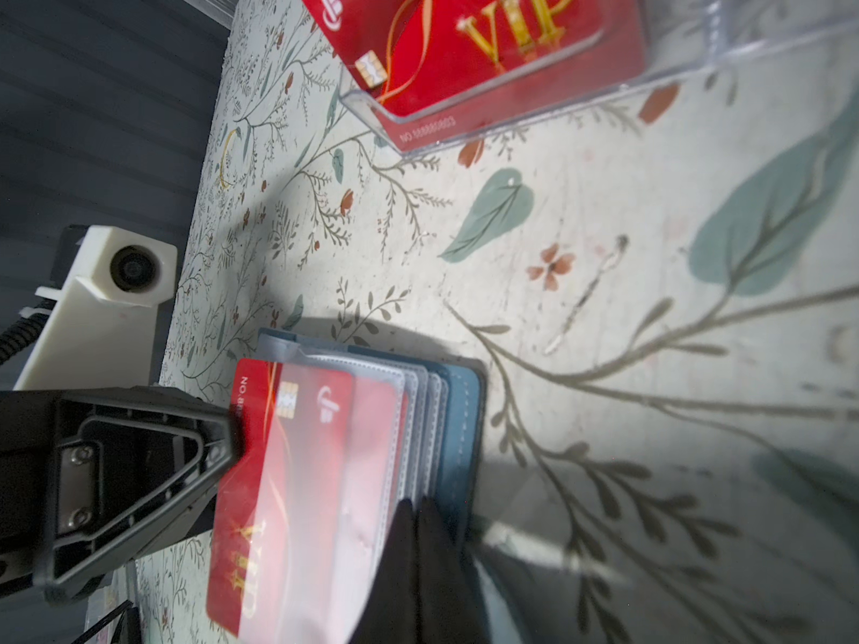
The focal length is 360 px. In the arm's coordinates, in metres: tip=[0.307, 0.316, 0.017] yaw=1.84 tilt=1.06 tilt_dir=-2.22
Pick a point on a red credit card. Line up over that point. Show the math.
Red credit card: at (269, 474)
Spot straight below the gripper: (442, 515)
Error right in the picture ≈ -0.054 m
Error up in the picture ≈ 0.009 m
Picture right, in the arm's axes = (cos(yaw), sin(yaw)) = (cos(1.84), sin(1.84)) = (-0.266, 0.964)
Picture up, in the arm's axes = (-sin(yaw), cos(yaw)) = (-0.964, -0.266)
Move = error right × picture right + error up × picture up = -0.054 × (-0.266, 0.964) + 0.009 × (-0.964, -0.266) = (0.006, -0.054) m
New position = tip + move = (0.307, 0.316) + (0.006, -0.054) = (0.313, 0.262) m
Length of the move = √(0.006² + (-0.054)²) = 0.054 m
Lined up to begin with (within 0.02 m)? 0.054 ≥ 0.02, so no
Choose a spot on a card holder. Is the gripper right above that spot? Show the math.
Card holder: at (462, 424)
Spot straight below the gripper: (442, 515)
Error right in the picture ≈ 0.013 m
Error up in the picture ≈ 0.022 m
Picture right, in the arm's axes = (cos(yaw), sin(yaw)) = (cos(1.84), sin(1.84)) = (-0.266, 0.964)
Picture up, in the arm's axes = (-sin(yaw), cos(yaw)) = (-0.964, -0.266)
Move = error right × picture right + error up × picture up = 0.013 × (-0.266, 0.964) + 0.022 × (-0.964, -0.266) = (-0.025, 0.007) m
New position = tip + move = (0.307, 0.316) + (-0.025, 0.007) = (0.282, 0.323) m
Length of the move = √((-0.025)² + 0.007²) = 0.026 m
Lined up (within 0.02 m)? 0.026 ≥ 0.02, so no
